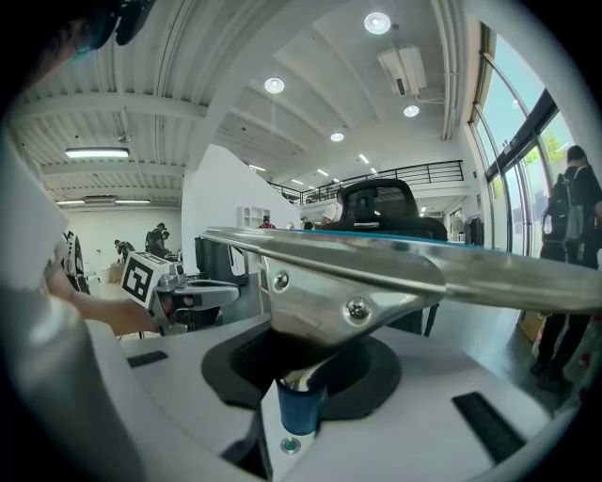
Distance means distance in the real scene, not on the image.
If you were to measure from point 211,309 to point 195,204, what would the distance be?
3.21 m

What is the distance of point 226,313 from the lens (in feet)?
5.34

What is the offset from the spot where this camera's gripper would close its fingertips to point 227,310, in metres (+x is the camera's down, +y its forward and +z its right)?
(0.874, 1.595, -1.032)

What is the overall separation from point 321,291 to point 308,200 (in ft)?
22.37

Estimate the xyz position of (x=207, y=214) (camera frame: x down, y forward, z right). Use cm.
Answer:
(-64.2, 286.6, -219.1)

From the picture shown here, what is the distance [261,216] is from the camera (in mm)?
4266

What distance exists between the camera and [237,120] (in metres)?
4.02

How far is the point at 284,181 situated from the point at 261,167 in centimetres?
127.5

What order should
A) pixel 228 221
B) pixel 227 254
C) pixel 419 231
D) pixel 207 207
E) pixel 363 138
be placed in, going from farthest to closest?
pixel 363 138, pixel 228 221, pixel 207 207, pixel 227 254, pixel 419 231

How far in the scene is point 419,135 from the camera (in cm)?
330.9

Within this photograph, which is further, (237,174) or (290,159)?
(290,159)

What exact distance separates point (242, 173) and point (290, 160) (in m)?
3.36

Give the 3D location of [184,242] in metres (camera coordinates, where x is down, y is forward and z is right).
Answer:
(0.003, 2.313, -2.314)

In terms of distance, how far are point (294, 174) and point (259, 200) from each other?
2.87 m

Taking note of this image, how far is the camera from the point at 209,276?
93.34 inches

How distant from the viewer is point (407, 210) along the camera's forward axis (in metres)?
0.44

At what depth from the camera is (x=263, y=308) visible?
160.6 cm

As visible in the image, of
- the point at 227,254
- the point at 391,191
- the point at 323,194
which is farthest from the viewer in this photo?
the point at 323,194

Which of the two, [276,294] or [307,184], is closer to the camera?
[276,294]

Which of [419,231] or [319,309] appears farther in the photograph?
[419,231]

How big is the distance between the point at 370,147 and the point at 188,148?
18.397 feet

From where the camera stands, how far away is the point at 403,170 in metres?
4.11

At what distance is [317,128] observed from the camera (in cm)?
456.7

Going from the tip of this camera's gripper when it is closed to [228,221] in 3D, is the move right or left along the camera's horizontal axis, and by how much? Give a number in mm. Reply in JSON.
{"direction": "left", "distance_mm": 1961}

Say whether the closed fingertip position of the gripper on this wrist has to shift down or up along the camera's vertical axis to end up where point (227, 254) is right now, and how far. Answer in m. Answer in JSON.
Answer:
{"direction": "down", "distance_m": 0.179}

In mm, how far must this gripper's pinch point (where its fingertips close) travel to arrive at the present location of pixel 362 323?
63

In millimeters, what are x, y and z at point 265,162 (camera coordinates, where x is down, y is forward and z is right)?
(-3736, 6039, -1760)
